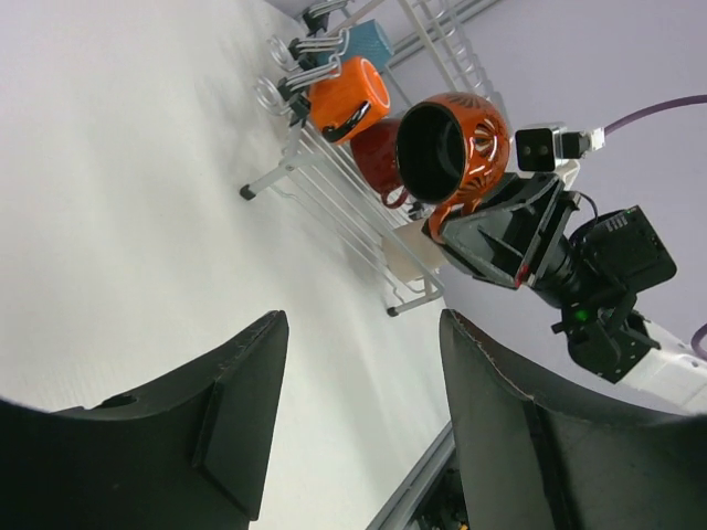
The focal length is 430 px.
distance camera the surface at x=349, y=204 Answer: Approximately 65.6 centimeters.
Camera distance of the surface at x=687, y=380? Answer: 41.2 centimeters.
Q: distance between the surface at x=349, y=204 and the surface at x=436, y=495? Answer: About 42.8 centimeters apart.
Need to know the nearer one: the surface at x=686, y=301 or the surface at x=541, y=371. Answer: The surface at x=541, y=371 is closer to the camera.
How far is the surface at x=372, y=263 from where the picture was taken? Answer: It's 65.9 centimeters away.
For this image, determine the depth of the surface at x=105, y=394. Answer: It's 28.8 centimeters away.
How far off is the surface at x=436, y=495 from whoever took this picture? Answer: About 58.1 centimeters from the camera.
